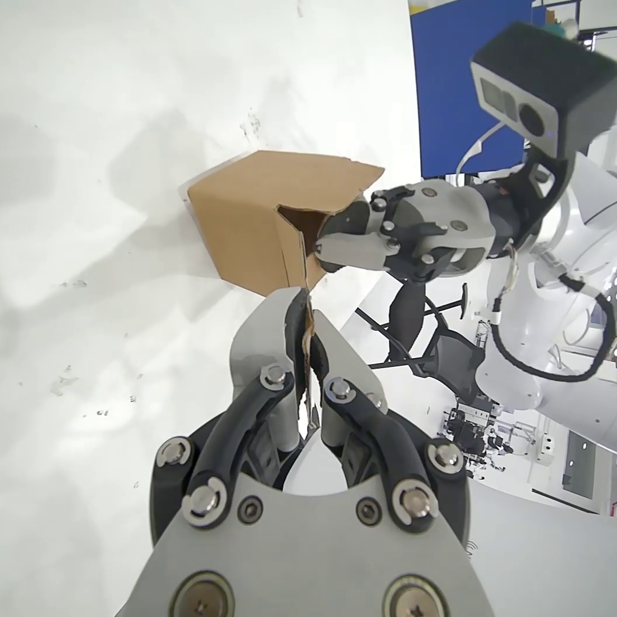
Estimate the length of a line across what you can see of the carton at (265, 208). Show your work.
Actual size ≈ 12.1 cm
Endpoints: (225, 280), (297, 153)
Apparent size = √((297 − 225)² + (280 − 153)²) = 146 px
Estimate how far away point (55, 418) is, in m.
0.169
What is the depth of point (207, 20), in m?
0.191
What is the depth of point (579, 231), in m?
0.199
